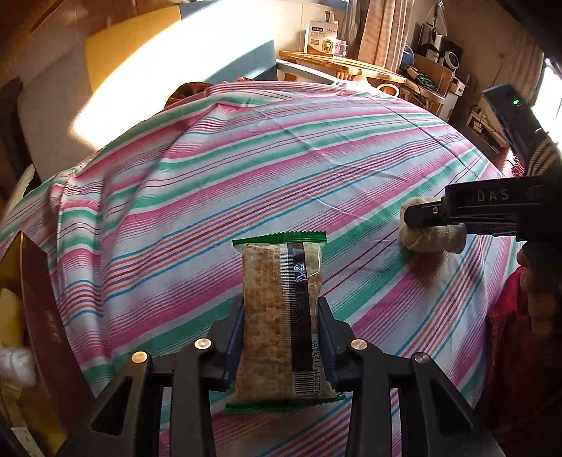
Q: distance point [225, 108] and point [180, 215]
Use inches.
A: Straight line: 8.9 inches.
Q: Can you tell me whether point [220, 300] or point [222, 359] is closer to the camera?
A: Going with point [222, 359].
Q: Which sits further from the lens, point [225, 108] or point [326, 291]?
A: It's point [225, 108].
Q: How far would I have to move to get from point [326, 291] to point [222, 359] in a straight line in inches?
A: Looks like 3.9 inches.
